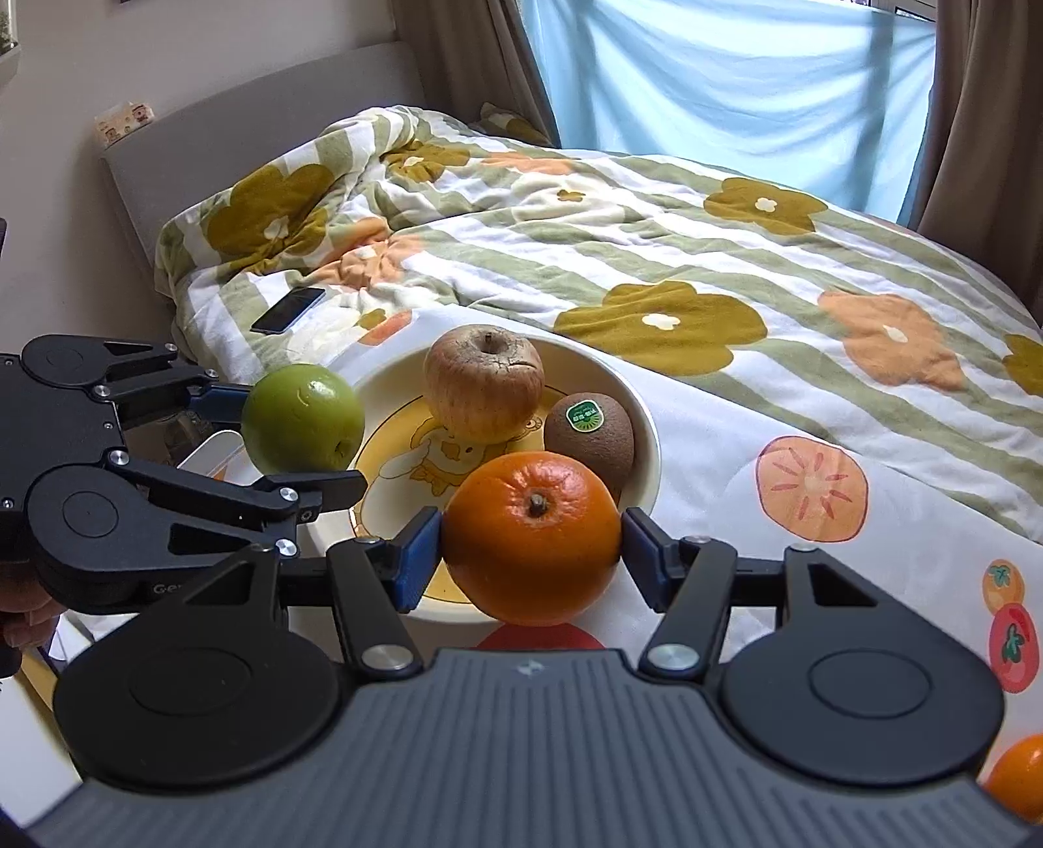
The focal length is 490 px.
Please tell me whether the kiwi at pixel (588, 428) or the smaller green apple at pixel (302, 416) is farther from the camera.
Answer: kiwi
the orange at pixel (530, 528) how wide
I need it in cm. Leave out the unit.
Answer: 4.8
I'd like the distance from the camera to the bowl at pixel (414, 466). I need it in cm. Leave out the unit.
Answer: 29.1
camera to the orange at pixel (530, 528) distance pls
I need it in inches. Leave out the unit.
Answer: 4.7
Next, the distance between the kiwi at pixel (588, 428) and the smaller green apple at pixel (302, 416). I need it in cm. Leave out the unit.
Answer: 14.3
